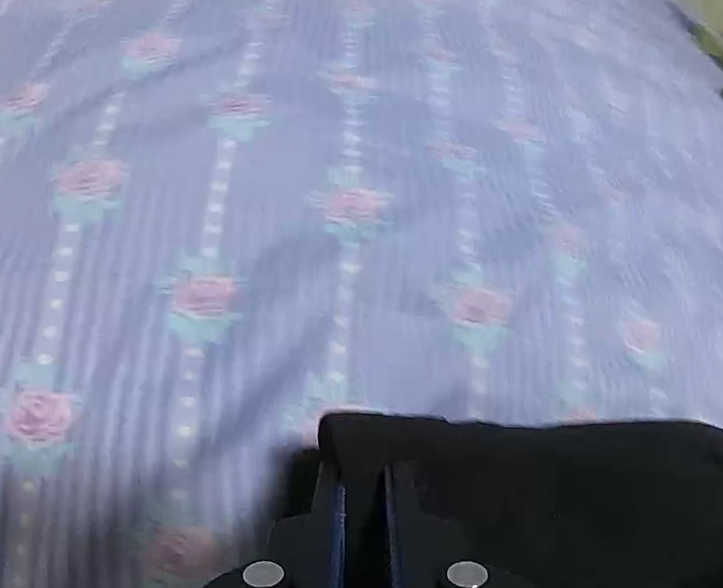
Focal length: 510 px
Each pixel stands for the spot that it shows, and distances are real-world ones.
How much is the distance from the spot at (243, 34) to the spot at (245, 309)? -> 16.0 centimeters
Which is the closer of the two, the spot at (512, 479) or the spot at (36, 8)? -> the spot at (512, 479)
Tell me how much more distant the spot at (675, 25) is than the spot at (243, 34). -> 58.1 centimeters
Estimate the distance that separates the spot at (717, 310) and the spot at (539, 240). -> 15.8 centimeters
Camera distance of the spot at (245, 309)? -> 16.4 centimeters
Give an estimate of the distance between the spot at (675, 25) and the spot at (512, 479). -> 110.1 centimeters
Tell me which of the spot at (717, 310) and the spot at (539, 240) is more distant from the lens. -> the spot at (717, 310)
